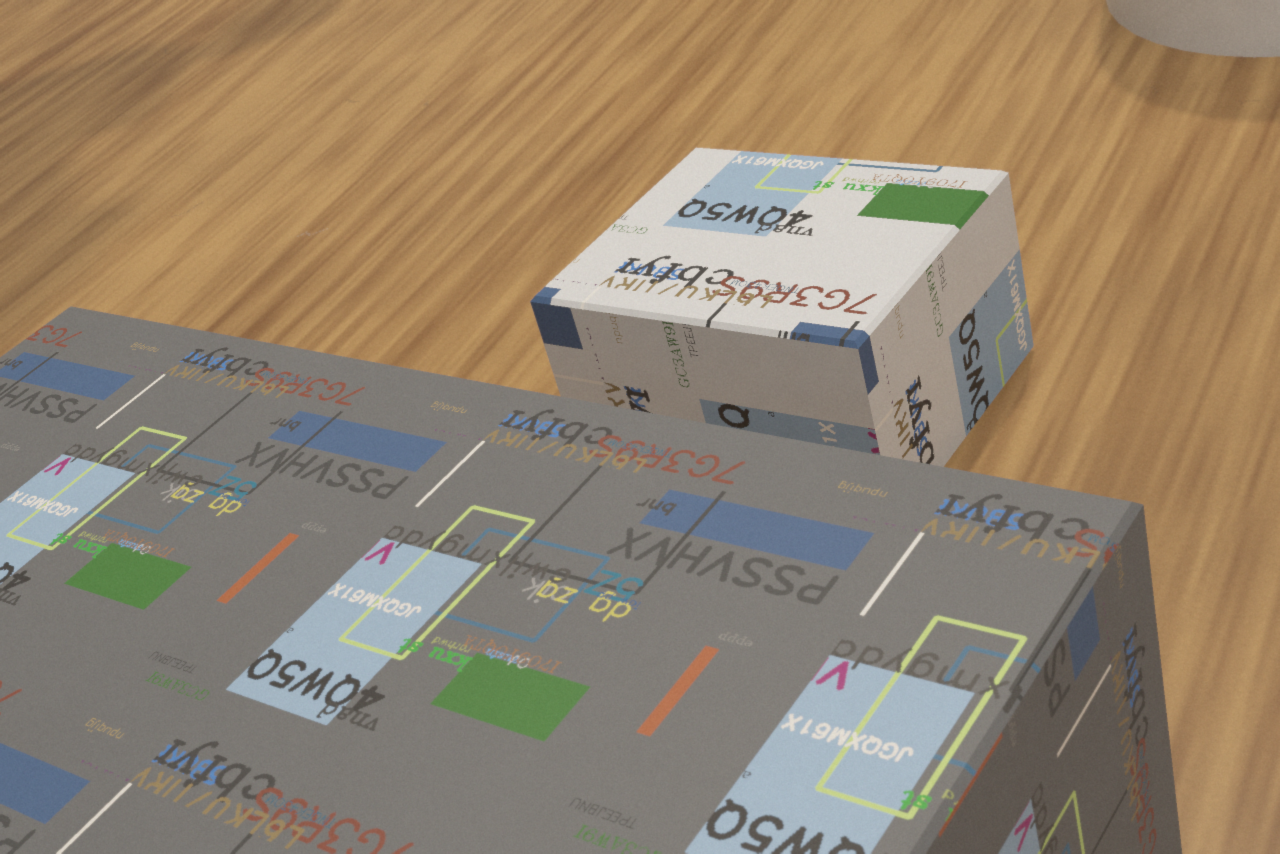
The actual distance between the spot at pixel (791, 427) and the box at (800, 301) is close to 2.0 centimetres.
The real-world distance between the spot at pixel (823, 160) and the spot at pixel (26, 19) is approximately 40.9 centimetres.
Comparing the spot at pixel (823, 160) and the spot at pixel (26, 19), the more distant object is the spot at pixel (26, 19).
